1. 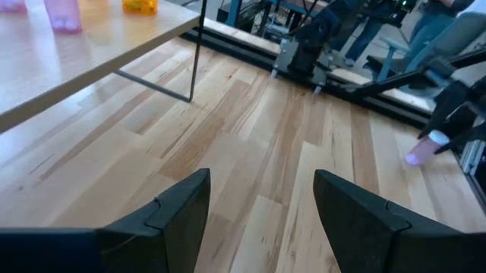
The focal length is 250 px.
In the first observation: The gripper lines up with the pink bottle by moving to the left.
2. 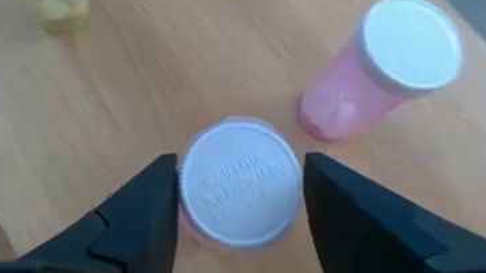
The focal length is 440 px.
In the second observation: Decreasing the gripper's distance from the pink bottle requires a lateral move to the right.
